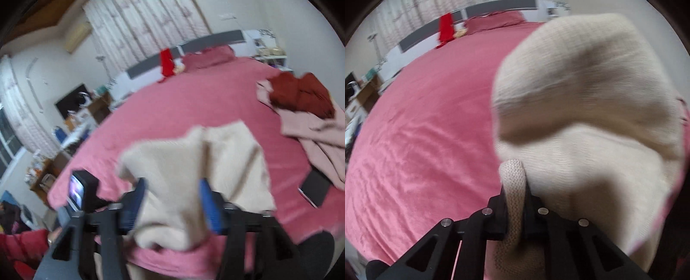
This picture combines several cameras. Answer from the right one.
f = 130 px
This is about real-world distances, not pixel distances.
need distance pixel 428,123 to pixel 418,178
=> 12 cm.
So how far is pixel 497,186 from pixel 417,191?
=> 13 cm.
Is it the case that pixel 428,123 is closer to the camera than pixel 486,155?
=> No.
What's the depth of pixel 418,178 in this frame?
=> 16 cm.
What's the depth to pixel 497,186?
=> 14 cm.
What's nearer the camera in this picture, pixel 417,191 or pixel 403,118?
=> Pixel 417,191.
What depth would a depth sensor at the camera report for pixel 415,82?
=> 38 cm.
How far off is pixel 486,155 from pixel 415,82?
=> 51 cm.
